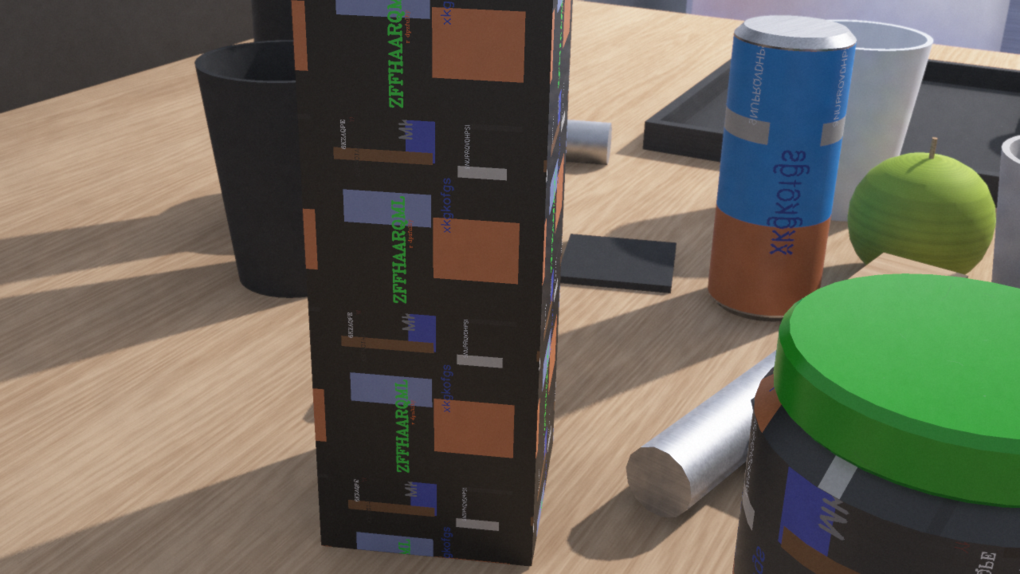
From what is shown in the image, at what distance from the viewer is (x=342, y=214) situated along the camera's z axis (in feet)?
1.110

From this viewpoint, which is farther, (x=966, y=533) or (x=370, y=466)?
(x=370, y=466)

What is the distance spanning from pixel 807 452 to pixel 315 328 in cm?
16.8

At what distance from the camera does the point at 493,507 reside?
1.227 ft

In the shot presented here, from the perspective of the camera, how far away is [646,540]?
397 millimetres

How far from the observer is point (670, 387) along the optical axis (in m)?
0.493

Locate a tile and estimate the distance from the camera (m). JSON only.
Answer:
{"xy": [618, 263], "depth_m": 0.600}

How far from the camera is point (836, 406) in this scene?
0.229 meters

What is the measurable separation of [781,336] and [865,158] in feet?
1.415

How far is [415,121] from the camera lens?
1.063 feet

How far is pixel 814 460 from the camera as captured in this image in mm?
237

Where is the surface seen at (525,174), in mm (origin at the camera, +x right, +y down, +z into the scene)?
(4, -31, 326)

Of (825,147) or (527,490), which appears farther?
(825,147)

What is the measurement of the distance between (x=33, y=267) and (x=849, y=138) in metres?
0.437

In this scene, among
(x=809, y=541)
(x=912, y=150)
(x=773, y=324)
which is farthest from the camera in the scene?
(x=912, y=150)

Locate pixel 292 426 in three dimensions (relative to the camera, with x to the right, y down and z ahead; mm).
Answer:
(-85, 55, 458)

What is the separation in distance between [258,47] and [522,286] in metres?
0.290

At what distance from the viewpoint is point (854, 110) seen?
63.9cm
